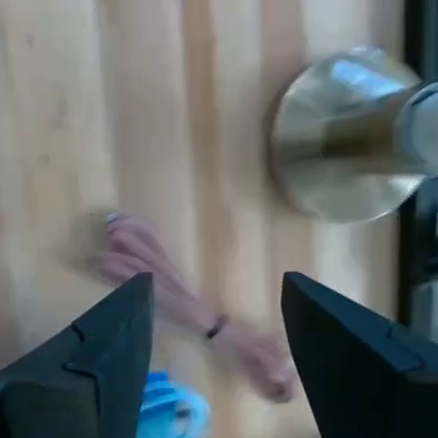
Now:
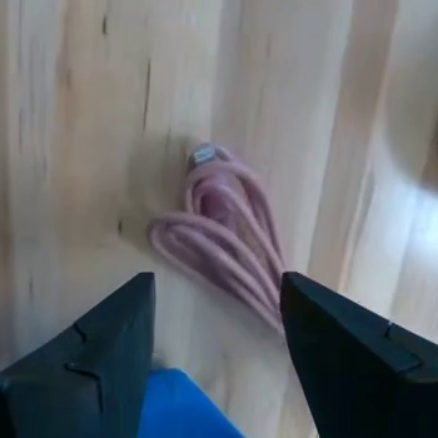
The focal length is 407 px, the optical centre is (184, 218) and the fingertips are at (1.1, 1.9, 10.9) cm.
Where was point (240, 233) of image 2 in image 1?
[144, 259]
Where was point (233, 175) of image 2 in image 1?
[133, 228]
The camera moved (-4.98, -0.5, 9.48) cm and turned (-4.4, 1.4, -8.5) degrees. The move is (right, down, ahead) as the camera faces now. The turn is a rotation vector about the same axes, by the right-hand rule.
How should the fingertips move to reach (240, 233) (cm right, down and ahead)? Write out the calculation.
In image 1: (144, 259)
Lens distortion: small
With the camera's turn undone = (144, 259) rotated by (4.4, -1.4, 8.5) degrees = (131, 221)
Parallax in x = 131 − 240 = -109 px
Pixels from centre = 131 − 184 = -53 px
Depth = (focal length × move right − pixels from centre × move ahead) ÷ parallax = (407 × (-4.98) − (-53) × 9.48) ÷ (-109) = (-2026.86 − (-502.44)) ÷ (-109) = -1524.42 ÷ (-109) = 14.0 cm
Right of the camera = (x − centre x) × depth ÷ focal length = (240 − 184) × 14.0 ÷ 407 = 1.9 cm
Down from the camera = (y − centre y) × depth ÷ focal length = (233 − 218) × 14.0 ÷ 407 = 0.5 cm
From the fingertips = (right, down, depth) − fingertips = (1.9, 0.5, 14.0) − (1.1, 1.9, 10.9) = (0.8, -1.4, 3.1) cm
Between the fingers? no
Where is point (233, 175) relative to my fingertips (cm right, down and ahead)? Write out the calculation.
In image 1: (133, 228)
Lens distortion: small
With the camera's turn undone = (133, 228) rotated by (4.4, -1.4, 8.5) degrees = (124, 188)
Parallax in x = 124 − 233 = -109 px
Pixels from centre = 124 − 184 = -60 px
Depth = (focal length × move right − pixels from centre × move ahead) ÷ parallax = (407 × (-4.98) − (-60) × 9.48) ÷ (-109) = (-2026.86 − (-568.8)) ÷ (-109) = -1458.06 ÷ (-109) = 13.4 cm
Right of the camera = (x − centre x) × depth ÷ focal length = (233 − 184) × 13.4 ÷ 407 = 1.6 cm
Down from the camera = (y − centre y) × depth ÷ focal length = (175 − 218) × 13.4 ÷ 407 = -1.4 cm
From the fingertips = (right, down, depth) − fingertips = (1.6, -1.4, 13.4) − (1.1, 1.9, 10.9) = (0.5, -3.3, 2.5) cm
Between the fingers? no
